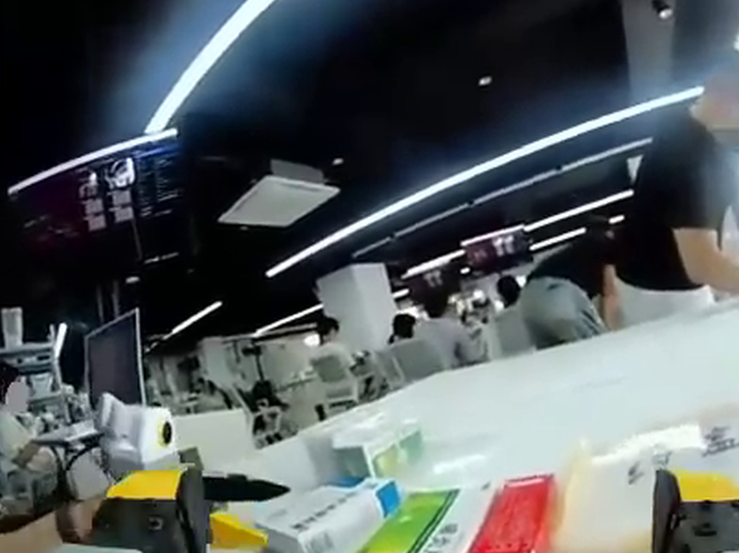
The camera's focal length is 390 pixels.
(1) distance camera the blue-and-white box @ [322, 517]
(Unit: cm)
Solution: Close to 29.1 cm.
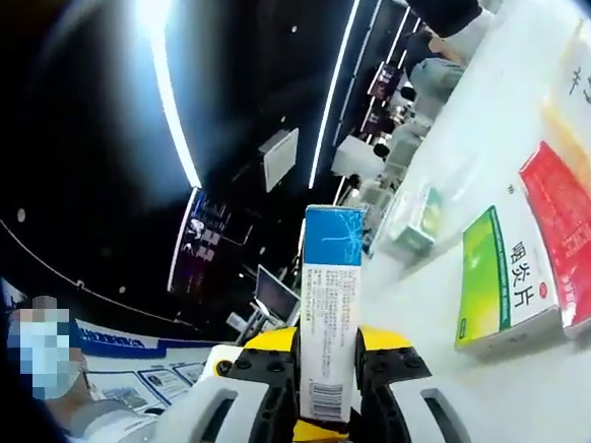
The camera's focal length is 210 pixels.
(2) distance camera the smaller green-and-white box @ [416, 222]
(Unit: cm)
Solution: Close to 28.7 cm.
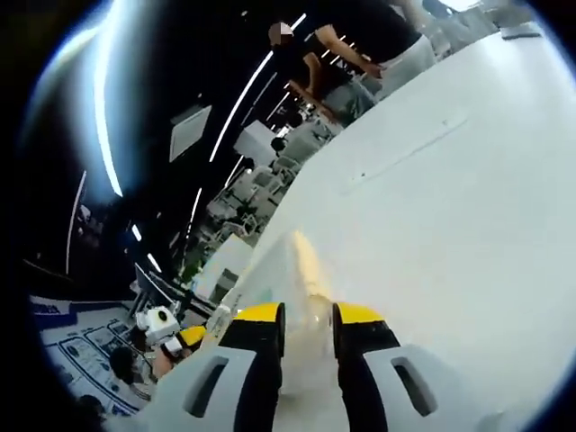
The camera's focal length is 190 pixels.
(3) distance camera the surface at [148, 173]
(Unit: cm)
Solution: Close to 247.5 cm.
